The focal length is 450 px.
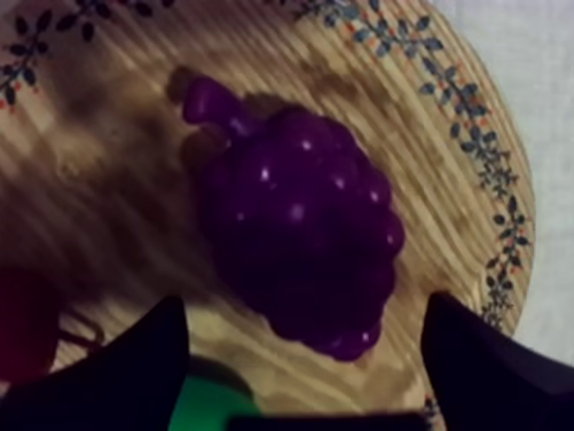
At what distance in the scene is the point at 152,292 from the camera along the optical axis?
0.193m

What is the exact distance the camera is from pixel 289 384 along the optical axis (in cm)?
22.0

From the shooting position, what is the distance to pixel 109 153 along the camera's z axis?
17.4 centimetres

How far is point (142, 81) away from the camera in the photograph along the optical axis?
0.547ft

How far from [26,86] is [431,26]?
0.174 m

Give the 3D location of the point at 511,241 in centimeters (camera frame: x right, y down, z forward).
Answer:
(11.8, 1.3, 21.2)

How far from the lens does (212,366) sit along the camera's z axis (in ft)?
0.687

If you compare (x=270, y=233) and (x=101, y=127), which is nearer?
(x=270, y=233)

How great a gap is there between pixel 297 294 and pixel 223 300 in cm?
5.8

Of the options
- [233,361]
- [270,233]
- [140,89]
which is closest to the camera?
[270,233]

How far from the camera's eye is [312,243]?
0.147m

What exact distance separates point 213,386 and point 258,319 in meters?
0.039

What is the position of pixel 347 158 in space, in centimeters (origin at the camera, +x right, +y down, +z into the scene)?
(2.0, -1.9, 14.5)

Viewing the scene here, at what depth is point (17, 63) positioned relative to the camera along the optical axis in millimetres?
150

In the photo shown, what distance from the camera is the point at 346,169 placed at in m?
0.144

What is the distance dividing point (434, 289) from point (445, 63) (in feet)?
0.368

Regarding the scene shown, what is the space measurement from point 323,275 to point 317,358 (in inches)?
3.33

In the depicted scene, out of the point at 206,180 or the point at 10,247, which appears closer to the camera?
the point at 206,180

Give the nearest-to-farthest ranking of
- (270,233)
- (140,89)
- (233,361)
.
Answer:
(270,233)
(140,89)
(233,361)

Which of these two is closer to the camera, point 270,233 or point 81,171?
point 270,233

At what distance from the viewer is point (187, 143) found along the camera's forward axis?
0.589ft

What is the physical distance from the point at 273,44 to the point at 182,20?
38mm

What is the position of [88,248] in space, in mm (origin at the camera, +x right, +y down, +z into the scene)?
(-88, 14, 182)
